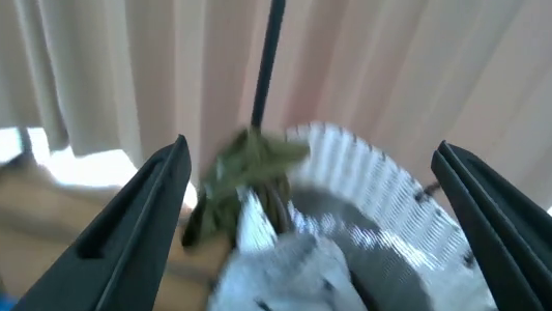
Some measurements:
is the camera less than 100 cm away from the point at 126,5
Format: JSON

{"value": true}

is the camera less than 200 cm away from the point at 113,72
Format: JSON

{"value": true}

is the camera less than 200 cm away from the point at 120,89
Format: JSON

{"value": true}

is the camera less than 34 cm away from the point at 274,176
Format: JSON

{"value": false}

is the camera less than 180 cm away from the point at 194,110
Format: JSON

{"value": true}

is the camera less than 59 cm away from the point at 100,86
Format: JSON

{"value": false}

